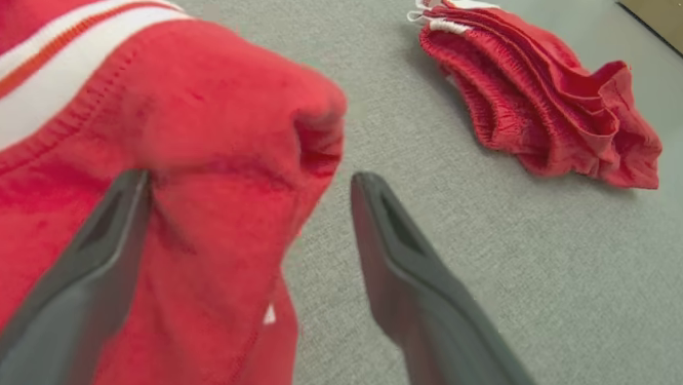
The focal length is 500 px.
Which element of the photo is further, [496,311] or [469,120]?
[469,120]

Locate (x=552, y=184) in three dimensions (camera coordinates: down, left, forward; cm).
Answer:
(-0.6, -13.2, 35.2)

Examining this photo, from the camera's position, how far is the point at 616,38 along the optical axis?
85.96 inches

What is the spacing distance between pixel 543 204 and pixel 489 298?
0.326ft

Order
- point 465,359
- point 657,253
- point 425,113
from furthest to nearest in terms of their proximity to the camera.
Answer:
point 657,253
point 425,113
point 465,359

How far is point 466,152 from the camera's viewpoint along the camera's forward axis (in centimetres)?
31.7

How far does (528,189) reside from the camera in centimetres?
33.2

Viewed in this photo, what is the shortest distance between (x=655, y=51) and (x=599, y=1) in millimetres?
319

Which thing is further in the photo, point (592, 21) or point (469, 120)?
point (592, 21)

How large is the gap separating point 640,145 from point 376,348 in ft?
0.853

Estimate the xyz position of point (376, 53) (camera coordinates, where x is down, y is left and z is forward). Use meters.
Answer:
(-0.091, -0.022, 0.333)

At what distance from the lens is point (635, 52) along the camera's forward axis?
7.100ft

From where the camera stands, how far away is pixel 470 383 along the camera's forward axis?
7.0 centimetres

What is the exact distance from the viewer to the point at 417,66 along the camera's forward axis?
352 mm

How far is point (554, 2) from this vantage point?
2126 mm

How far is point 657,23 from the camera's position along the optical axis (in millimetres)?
2379

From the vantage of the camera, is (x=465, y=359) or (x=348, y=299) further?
(x=348, y=299)

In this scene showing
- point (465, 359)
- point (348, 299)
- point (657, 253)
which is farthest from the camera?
point (657, 253)

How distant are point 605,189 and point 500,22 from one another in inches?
5.80

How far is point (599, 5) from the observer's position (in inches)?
93.03

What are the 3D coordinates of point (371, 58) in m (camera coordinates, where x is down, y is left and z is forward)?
(-0.086, -0.019, 0.327)

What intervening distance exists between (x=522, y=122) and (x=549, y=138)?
0.018 m

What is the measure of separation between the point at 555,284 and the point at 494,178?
66 mm
